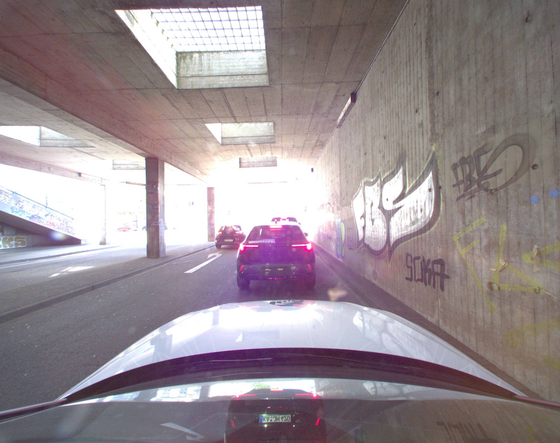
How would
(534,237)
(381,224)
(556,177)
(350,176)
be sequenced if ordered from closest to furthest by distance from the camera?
(556,177)
(534,237)
(381,224)
(350,176)

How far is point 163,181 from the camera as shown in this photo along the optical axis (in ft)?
28.9

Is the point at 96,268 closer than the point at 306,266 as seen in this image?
No

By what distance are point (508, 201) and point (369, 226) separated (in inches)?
123

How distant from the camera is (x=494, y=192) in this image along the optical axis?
2032mm

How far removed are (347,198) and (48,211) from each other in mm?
18387

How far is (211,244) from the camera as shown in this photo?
43.9 feet

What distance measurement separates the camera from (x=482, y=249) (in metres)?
2.17

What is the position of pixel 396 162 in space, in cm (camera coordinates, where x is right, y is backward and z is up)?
(200, -371, 102)

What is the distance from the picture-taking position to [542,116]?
64.8 inches

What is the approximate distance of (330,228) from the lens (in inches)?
361

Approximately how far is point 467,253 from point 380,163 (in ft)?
8.27

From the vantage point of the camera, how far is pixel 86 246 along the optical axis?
15.1 m

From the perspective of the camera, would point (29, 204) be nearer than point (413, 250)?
No

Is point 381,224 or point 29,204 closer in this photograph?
point 381,224

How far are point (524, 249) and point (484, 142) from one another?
1082 mm

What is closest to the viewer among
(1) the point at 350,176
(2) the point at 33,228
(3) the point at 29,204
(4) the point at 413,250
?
(4) the point at 413,250

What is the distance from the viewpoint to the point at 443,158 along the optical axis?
8.71ft

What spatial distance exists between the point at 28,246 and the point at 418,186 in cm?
2184

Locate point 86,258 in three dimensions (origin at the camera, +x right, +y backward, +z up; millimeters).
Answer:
(-9186, -9768, -1755)

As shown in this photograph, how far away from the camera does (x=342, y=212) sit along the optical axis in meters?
7.19

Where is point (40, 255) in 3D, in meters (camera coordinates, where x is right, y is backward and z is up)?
(-12.91, -11.11, -1.82)

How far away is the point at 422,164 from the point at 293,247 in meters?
2.64
